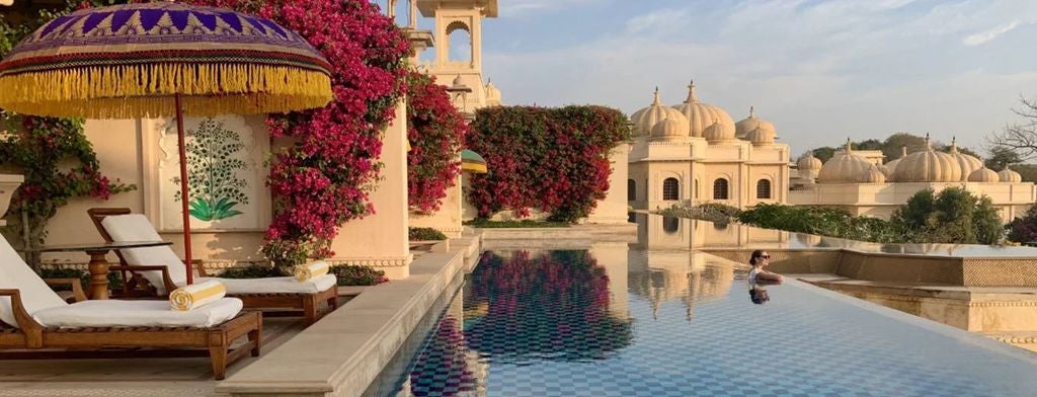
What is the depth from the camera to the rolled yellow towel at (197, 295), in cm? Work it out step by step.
Edge pixels: (170, 304), (225, 285)
True size across the line of sight: about 31.7 cm
Size in the image = sqrt((225 - 170)^2 + (304 - 285)^2) = 58 px
Focal length: about 660 px
Distance from the camera = focal length * true size / size in the image = 660 * 31.7 / 58 = 360.7 cm
